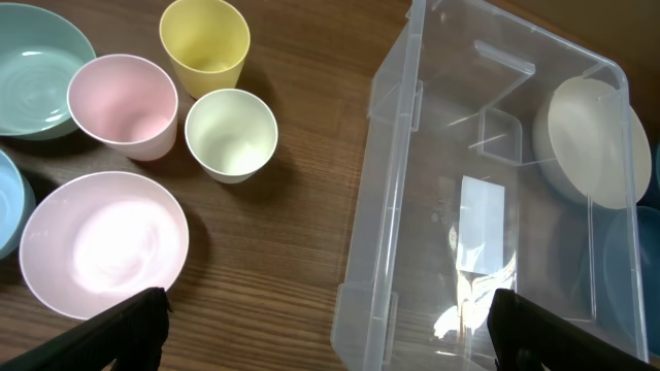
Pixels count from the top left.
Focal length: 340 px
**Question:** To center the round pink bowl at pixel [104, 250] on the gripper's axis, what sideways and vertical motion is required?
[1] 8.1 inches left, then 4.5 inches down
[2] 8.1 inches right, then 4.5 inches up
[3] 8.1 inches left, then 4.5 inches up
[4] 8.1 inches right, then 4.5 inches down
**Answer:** [1]

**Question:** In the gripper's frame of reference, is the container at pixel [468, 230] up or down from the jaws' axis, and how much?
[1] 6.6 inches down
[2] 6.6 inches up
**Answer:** [1]

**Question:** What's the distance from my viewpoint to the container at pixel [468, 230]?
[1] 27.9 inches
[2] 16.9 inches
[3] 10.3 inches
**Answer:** [2]

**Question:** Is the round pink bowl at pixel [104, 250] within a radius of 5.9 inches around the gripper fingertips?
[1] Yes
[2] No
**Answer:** [2]

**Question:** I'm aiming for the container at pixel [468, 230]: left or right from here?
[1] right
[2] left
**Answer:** [1]

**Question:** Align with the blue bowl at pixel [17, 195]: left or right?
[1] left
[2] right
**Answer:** [1]

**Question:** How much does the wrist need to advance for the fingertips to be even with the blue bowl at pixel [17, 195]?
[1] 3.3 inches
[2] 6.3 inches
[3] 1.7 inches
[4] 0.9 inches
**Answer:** [2]

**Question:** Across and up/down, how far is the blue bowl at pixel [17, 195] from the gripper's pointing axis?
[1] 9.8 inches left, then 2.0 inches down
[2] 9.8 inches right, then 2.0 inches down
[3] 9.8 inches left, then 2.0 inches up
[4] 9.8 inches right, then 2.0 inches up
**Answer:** [1]

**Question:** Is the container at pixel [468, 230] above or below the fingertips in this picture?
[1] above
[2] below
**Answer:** [1]

